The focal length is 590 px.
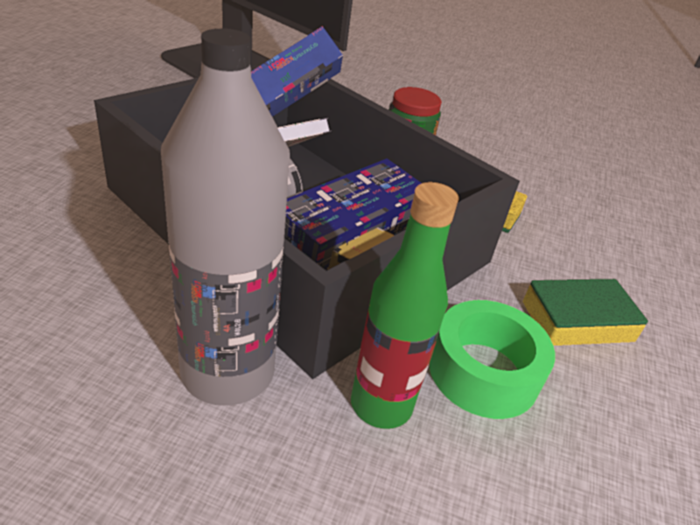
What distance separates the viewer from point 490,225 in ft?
2.20

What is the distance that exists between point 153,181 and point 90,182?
16.5 centimetres

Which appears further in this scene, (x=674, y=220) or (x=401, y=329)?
(x=674, y=220)

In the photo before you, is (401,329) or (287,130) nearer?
(401,329)

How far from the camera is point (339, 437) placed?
51.2 centimetres

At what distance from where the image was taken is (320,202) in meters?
0.62

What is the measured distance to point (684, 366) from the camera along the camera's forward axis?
0.64m

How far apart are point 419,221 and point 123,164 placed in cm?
43.3

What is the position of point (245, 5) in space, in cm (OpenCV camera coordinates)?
(-17.8, -43.6, 99.6)

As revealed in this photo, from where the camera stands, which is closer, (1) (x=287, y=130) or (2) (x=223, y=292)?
(2) (x=223, y=292)

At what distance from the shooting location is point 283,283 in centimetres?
52.8

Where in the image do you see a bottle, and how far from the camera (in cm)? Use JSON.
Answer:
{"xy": [226, 226], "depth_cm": 39.8}

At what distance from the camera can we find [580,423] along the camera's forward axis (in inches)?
22.00

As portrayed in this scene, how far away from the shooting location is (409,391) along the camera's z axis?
1.628 ft

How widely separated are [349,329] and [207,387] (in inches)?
5.48

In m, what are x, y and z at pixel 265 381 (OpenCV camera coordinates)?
(-0.077, 0.108, 0.534)

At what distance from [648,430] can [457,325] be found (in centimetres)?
20.8

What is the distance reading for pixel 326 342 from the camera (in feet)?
1.76

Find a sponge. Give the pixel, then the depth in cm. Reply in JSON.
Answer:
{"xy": [584, 311], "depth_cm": 63.4}
